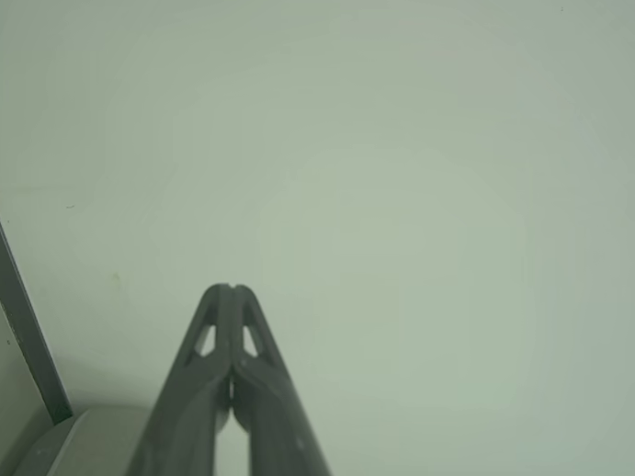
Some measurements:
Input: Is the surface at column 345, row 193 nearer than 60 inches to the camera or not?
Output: Yes.
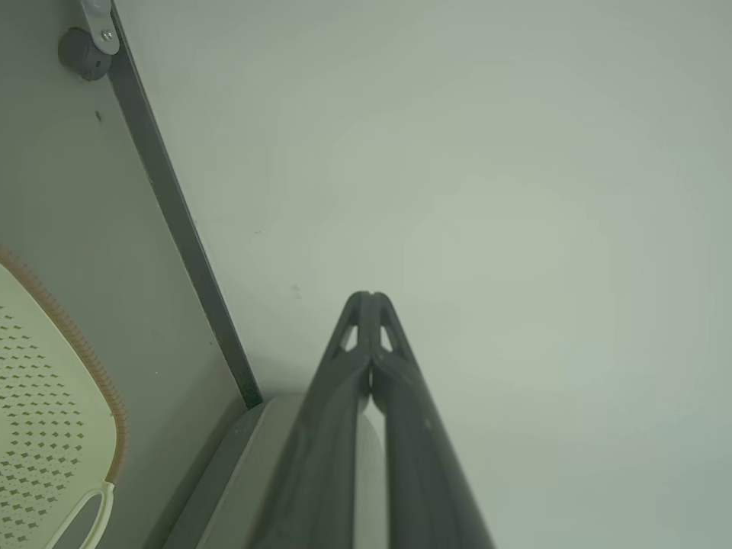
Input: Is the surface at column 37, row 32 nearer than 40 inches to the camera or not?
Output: Yes.
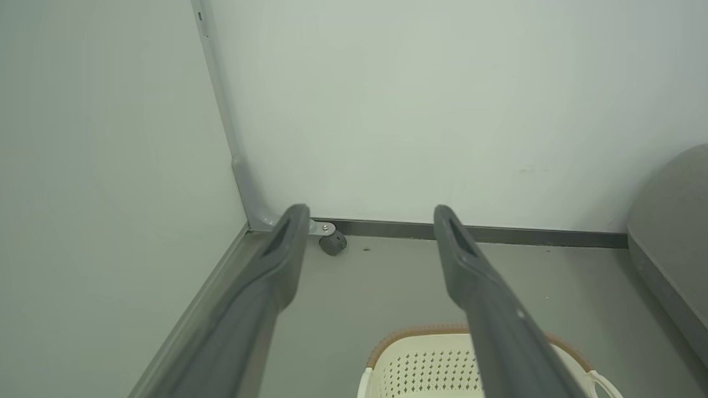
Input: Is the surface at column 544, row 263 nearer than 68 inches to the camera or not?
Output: Yes.
